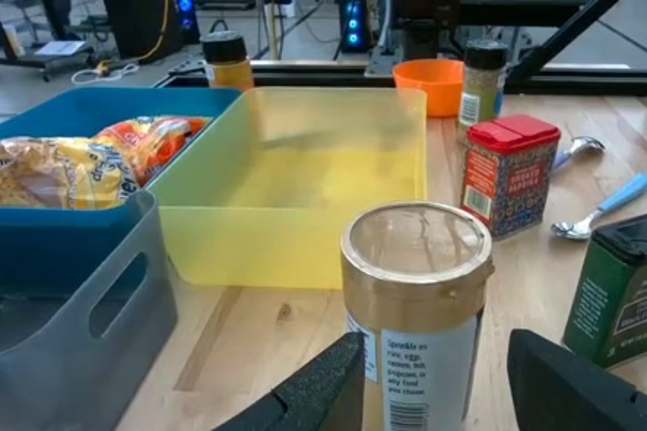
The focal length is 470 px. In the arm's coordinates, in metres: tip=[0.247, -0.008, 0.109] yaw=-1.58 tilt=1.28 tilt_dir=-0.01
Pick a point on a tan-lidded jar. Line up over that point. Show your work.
Tan-lidded jar: at (416, 263)
Spot straight below the gripper: below the picture
Gap right in the picture ≈ -0.003 m
Gap up in the picture ≈ 0.064 m
Picture right, in the arm's axes = (cos(yaw), sin(yaw)) = (cos(-1.58), sin(-1.58)) = (-0.009, -1.000)
Picture up, in the arm's axes = (-sin(yaw), cos(yaw)) = (1.000, -0.009)
Move = gap right · picture right + gap up · picture up = -0.003 · (-0.009, -1.000) + 0.064 · (1.000, -0.009) = (0.064, 0.002) m
Goal = tip + move = (0.247, -0.008) + (0.064, 0.002) = (0.311, -0.006) m
Distance to move = √(0.064² + 0.002²) = 0.064 m
Lined up to begin with (within 0.02 m)? 0.064 ≥ 0.02, so no
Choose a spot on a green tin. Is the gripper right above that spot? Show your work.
Green tin: at (644, 254)
Spot straight below the gripper: below the picture
Gap right in the picture ≈ 0.109 m
Gap up in the picture ≈ 0.108 m
Picture right, in the arm's axes = (cos(yaw), sin(yaw)) = (cos(-1.58), sin(-1.58)) = (-0.009, -1.000)
Picture up, in the arm's axes = (-sin(yaw), cos(yaw)) = (1.000, -0.009)
Move = gap right · picture right + gap up · picture up = 0.109 · (-0.009, -1.000) + 0.108 · (1.000, -0.009) = (0.107, -0.110) m
Goal = tip + move = (0.247, -0.008) + (0.107, -0.110) = (0.354, -0.118) m
Distance to move = √(0.107² + (-0.110)²) = 0.153 m
Lined up (within 0.02 m)? 0.153 ≥ 0.02, so no
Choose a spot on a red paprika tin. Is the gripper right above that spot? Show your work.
Red paprika tin: at (511, 140)
Spot straight below the gripper: below the picture
Gap right in the picture ≈ 0.074 m
Gap up in the picture ≈ 0.251 m
Picture right, in the arm's axes = (cos(yaw), sin(yaw)) = (cos(-1.58), sin(-1.58)) = (-0.009, -1.000)
Picture up, in the arm's axes = (-sin(yaw), cos(yaw)) = (1.000, -0.009)
Move = gap right · picture right + gap up · picture up = 0.074 · (-0.009, -1.000) + 0.251 · (1.000, -0.009) = (0.250, -0.076) m
Goal = tip + move = (0.247, -0.008) + (0.250, -0.076) = (0.497, -0.084) m
Distance to move = √(0.250² + (-0.076)²) = 0.261 m
Lined up (within 0.02 m)? 0.261 ≥ 0.02, so no
